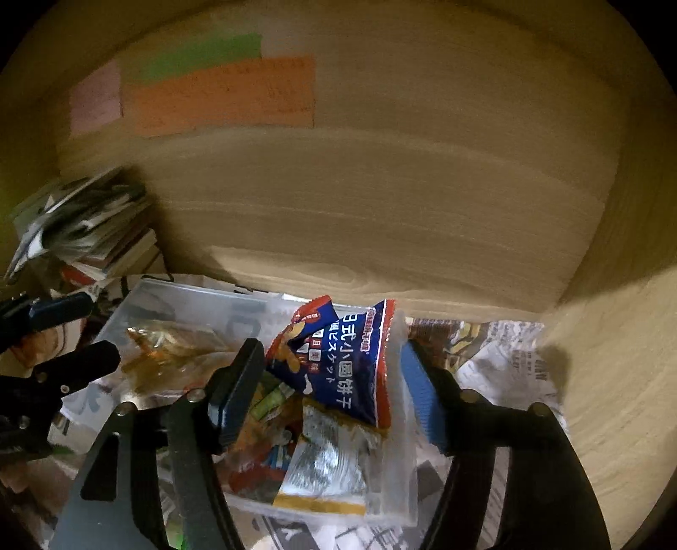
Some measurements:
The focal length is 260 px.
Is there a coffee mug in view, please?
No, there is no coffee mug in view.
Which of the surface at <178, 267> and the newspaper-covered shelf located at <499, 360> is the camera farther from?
The surface at <178, 267> is the farther one.
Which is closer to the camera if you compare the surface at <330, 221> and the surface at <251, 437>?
The surface at <251, 437>, by the look of it.
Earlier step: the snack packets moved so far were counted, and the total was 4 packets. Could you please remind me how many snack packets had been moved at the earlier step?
At the earlier step, 4 packets had been moved.
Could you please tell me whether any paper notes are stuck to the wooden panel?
Yes, there are.
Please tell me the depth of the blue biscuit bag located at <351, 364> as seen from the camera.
6.5 inches from the camera.
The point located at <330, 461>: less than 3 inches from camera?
No.
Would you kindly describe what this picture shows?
A gripper's dark jaws reach toward a clear plastic bin of packaged snacks, set on newspaper in front of a wooden panel.
